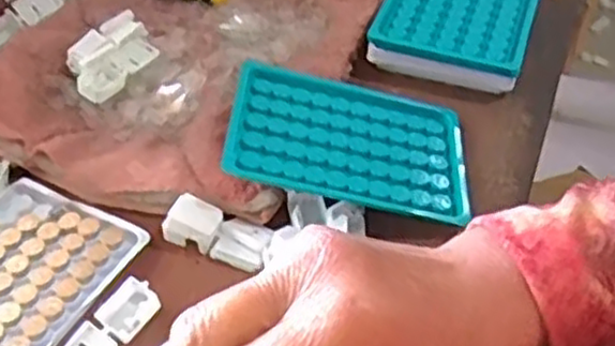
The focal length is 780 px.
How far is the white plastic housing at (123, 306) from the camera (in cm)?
37.0
